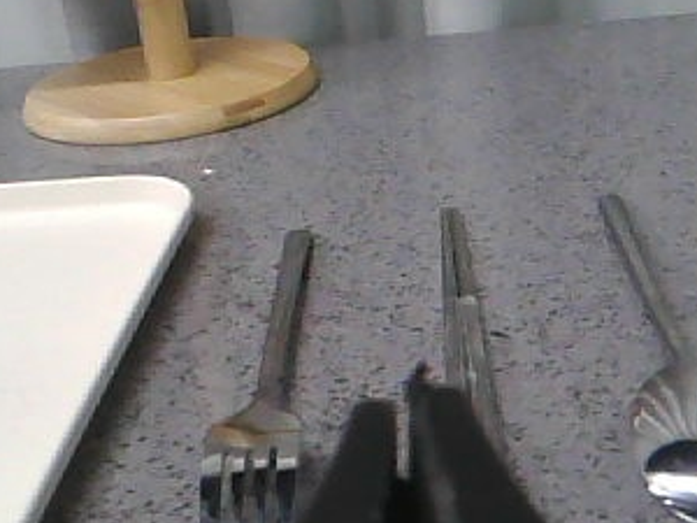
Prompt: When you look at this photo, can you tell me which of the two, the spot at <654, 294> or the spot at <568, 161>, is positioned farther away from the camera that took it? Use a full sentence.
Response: Ranking the spot at <654, 294> and the spot at <568, 161> by depth, the farther comes out as the spot at <568, 161>.

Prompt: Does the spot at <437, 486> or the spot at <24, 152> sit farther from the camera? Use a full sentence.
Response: Ranking the spot at <437, 486> and the spot at <24, 152> by depth, the farther comes out as the spot at <24, 152>.

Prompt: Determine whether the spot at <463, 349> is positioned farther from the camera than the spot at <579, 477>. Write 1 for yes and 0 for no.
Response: 1

